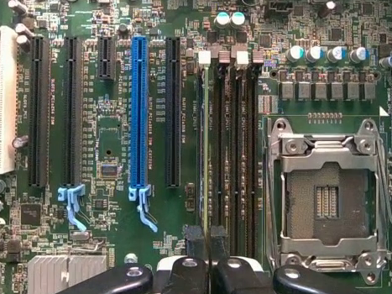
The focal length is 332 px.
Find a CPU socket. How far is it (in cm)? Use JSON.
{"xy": [327, 197], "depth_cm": 20.4}
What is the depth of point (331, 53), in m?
0.205
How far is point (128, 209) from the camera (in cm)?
20.3
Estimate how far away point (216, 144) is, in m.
0.205
